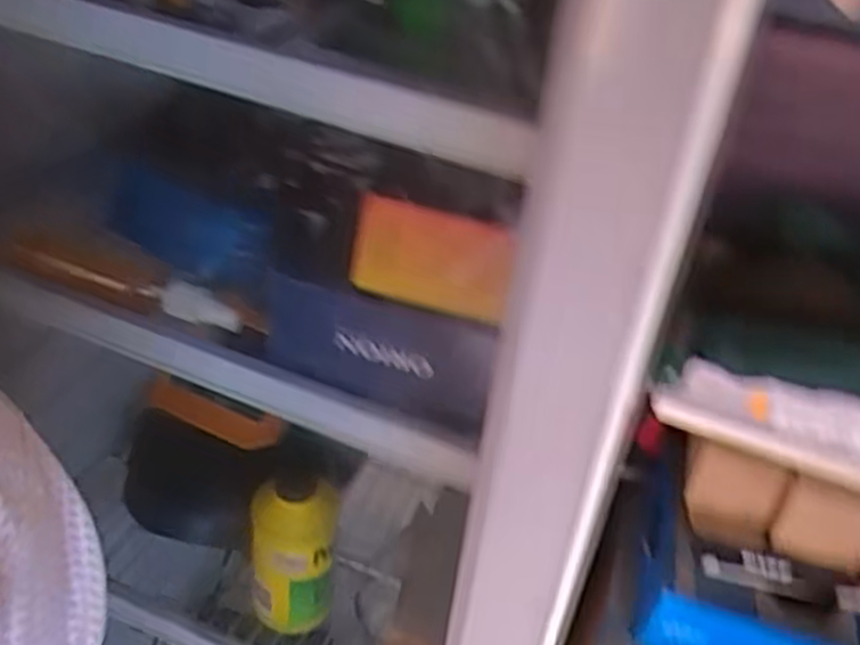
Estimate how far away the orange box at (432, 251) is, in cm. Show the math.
Edges: (354, 238), (511, 278)
Physical size ≈ 9.1 cm
Size in pixels = √((511 - 354)² + (278 - 238)²) = 162 px
Focal length ≈ 900 px
Depth = focal length × physical size / size in pixels = 900 × 9.1 / 162 = 50.6 cm
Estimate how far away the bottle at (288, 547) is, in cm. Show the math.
Edges: (294, 477), (294, 635)
Physical size ≈ 13.4 cm
Size in pixels = 635 - 477 = 158 px
Depth = focal length × physical size / size in pixels = 900 × 13.4 / 158 = 76.3 cm
